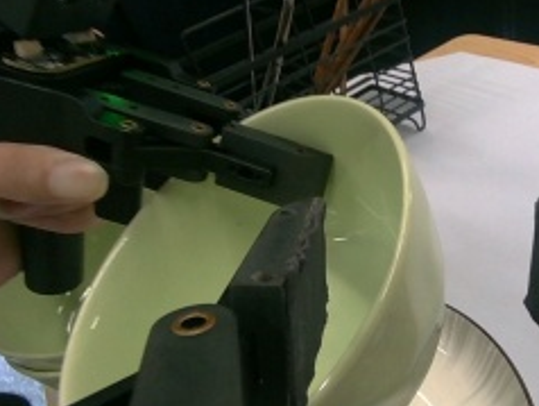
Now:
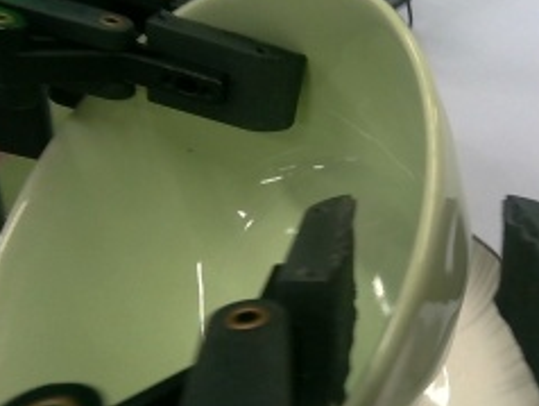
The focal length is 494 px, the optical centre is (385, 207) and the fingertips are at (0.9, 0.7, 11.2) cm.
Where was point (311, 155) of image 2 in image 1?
[333, 229]
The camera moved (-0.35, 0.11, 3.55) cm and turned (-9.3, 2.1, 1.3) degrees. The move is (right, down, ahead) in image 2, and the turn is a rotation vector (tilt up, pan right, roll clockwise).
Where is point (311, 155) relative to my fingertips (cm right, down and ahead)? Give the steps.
Same point in image 1: (333, 229)
Lens distortion: small
With the camera's turn undone = (333, 229) rotated by (9.3, -2.1, -1.3) degrees = (314, 150)
Parallax in y = 150 - 155 = -5 px, too small to triangulate
Depth by eye ~ 15.2 cm
Right of the camera = (x - centre x) * depth / focal length = (311 - 385) * 15.2 / 494 = -2.3 cm
Down from the camera = (y - centre y) * depth / focal length = (155 - 207) * 15.2 / 494 = -1.6 cm
From the fingertips = (right, down, depth) - fingertips = (-2.3, -1.6, 15.2) - (0.9, 0.7, 11.2) = (-3.2, -2.3, 4.0) cm
Between the fingers? no
